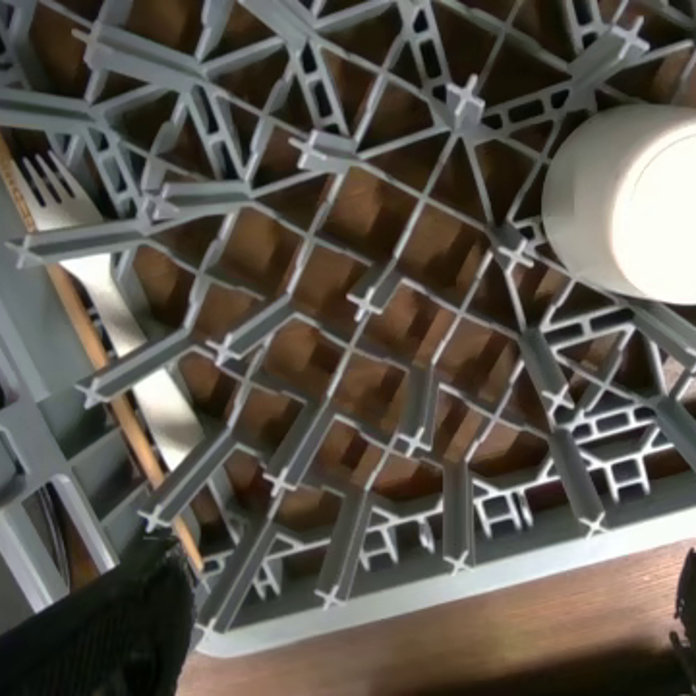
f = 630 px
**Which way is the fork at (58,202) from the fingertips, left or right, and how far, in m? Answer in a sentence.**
In the left-right direction, the fork at (58,202) is displaced from the claw by 0.174 metres to the left.

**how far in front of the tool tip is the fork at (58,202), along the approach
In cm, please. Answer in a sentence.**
Only counting the approach direction, the fork at (58,202) is forward of the fingertip plane by 21.2 centimetres.

